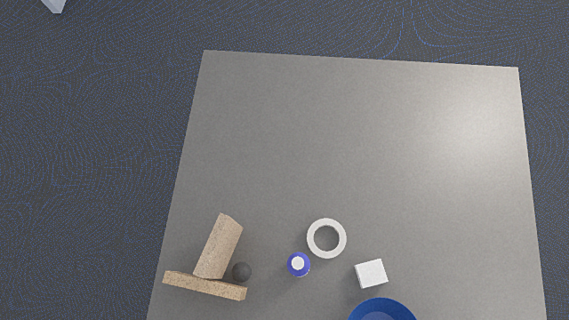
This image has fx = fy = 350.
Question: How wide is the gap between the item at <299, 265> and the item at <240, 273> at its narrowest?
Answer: 105 mm

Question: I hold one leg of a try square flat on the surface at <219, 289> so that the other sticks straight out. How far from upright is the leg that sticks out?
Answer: 1°

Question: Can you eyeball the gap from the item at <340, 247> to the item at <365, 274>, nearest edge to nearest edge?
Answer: 52 mm

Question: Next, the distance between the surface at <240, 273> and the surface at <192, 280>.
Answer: 128 mm

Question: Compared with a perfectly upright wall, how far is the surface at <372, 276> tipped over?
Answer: 90°

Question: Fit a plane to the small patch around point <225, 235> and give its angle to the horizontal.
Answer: 89°

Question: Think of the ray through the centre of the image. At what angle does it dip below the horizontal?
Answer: 71°

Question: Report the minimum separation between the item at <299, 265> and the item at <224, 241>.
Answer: 167 mm

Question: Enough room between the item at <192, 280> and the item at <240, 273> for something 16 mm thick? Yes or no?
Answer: No

